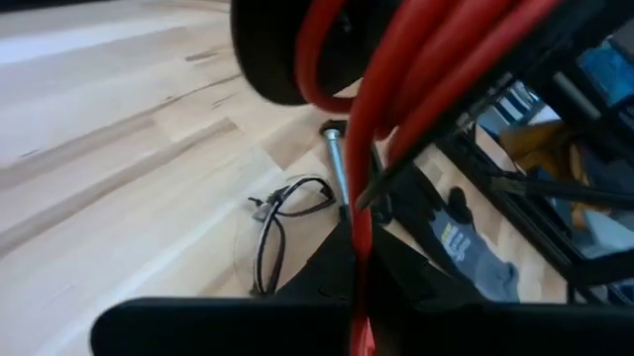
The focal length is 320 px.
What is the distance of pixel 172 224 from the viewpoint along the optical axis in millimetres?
272

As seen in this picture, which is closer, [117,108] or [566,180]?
[117,108]

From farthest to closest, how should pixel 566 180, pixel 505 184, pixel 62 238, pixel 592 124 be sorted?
pixel 566 180
pixel 592 124
pixel 505 184
pixel 62 238

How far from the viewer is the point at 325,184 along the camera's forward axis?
1.203ft

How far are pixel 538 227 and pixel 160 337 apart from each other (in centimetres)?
64.7

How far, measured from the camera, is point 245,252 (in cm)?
29.1

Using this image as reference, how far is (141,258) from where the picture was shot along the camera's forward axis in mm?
248

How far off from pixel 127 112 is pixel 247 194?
13.6 centimetres

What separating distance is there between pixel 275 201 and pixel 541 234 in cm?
49.3

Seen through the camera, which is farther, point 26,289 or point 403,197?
point 403,197

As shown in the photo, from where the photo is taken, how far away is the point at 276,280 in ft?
0.943

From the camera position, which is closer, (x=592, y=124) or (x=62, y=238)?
(x=62, y=238)

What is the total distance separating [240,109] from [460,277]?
339mm

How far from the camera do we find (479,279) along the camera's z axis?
0.408 meters

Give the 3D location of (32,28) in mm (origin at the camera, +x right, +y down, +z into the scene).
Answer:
(-266, -142, 294)

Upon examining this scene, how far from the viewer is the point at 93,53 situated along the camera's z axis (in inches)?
12.28

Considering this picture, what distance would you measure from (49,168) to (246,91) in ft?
0.693

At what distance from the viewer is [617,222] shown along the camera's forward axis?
0.841 metres

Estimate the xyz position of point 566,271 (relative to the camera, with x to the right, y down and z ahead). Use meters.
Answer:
(0.416, 0.153, 0.535)

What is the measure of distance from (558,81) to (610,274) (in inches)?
17.69

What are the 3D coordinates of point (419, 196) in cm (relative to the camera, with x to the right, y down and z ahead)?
(13.0, 2.0, 42.0)

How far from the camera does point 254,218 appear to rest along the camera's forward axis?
31.1cm

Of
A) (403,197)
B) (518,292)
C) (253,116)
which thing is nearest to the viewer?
(253,116)
